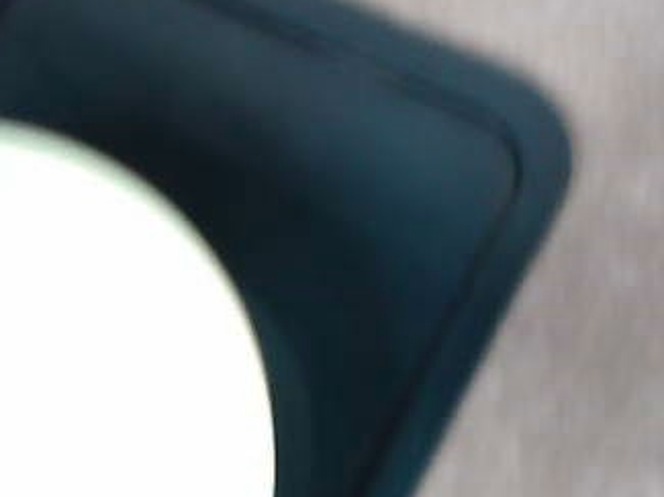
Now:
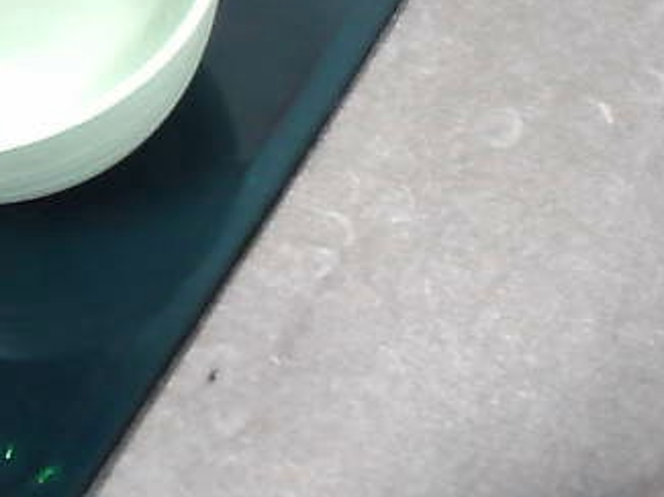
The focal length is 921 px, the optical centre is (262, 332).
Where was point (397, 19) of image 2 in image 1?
[498, 337]
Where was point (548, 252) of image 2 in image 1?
out of view
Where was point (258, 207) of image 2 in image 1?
out of view
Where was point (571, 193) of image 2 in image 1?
out of view
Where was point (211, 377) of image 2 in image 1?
out of view
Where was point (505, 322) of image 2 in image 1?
out of view
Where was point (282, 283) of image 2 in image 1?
out of view
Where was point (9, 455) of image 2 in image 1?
out of view
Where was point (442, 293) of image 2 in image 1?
out of view
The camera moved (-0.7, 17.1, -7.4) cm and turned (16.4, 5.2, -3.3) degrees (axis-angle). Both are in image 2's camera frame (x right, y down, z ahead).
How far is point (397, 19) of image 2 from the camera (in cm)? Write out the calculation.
In image 1: (498, 337)
Lens distortion: small
Without the rotation = (498, 337) rotated by (-16.4, -5.2, 3.3) degrees = (410, 618)
Shift in y = 618 - 19 = 599 px
Pixels from centre = 618 - 332 = 286 px
Depth = (focal length * move down - pixels from centre * move ahead) / shift = (921 * 17.1 - 286 * (-7.4)) / 599 = (15749.1 - (-2116.4)) / 599 = 17865.5 / 599 = 29.8 cm
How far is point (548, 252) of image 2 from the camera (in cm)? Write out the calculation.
In image 1: out of view, so can't triangulate
Depth by eye ~ 26.3 cm
